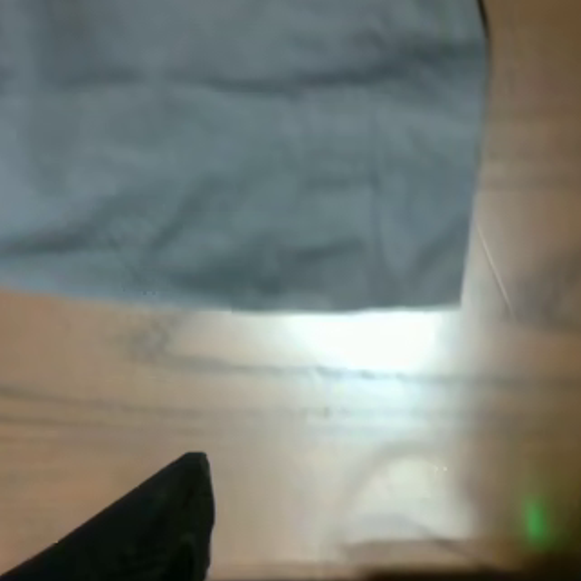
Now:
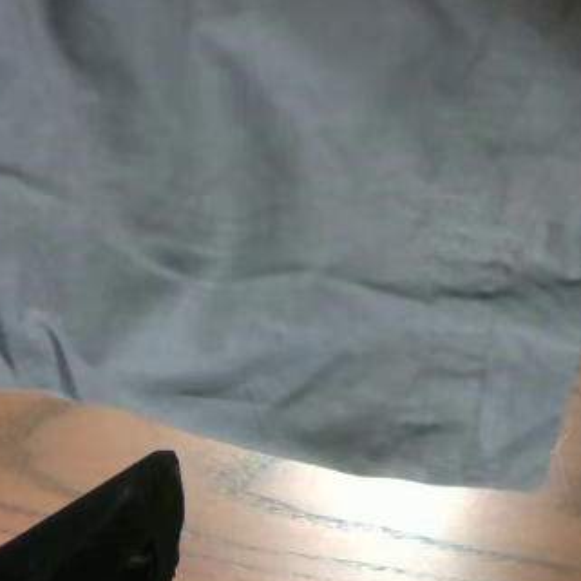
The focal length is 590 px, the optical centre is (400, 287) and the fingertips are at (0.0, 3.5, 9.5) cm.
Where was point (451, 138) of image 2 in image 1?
out of view
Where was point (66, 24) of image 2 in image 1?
out of view
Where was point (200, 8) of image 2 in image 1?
out of view
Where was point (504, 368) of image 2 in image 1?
[395, 166]
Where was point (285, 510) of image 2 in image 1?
[213, 366]
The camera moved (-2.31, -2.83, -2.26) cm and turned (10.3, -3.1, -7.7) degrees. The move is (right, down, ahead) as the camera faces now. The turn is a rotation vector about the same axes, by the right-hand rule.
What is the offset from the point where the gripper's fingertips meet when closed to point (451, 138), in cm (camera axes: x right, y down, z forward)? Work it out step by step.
In image 1: out of view, so can't triangulate
Depth ≈ 17.4 cm
Right of the camera = (x - centre x) · depth / focal length = (451 - 400) · 17.4 / 590 = 1.5 cm
Down from the camera = (y - centre y) · depth / focal length = (138 - 287) · 17.4 / 590 = -4.4 cm
From the fingertips = (right, down, depth) - fingertips = (1.5, -4.4, 17.4) - (0.0, 3.5, 9.5) = (1.5, -7.9, 7.9) cm
Between the fingers? no
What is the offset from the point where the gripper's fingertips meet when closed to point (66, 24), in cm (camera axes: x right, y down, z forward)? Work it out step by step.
In image 1: out of view, so can't triangulate
Depth ≈ 17.4 cm
Right of the camera ≈ -10.0 cm
Down from the camera ≈ -7.9 cm
From the fingertips = (right, down, depth) - fingertips = (-10.0, -7.9, 17.4) - (0.0, 3.5, 9.5) = (-10.0, -11.4, 7.9) cm
Between the fingers? no
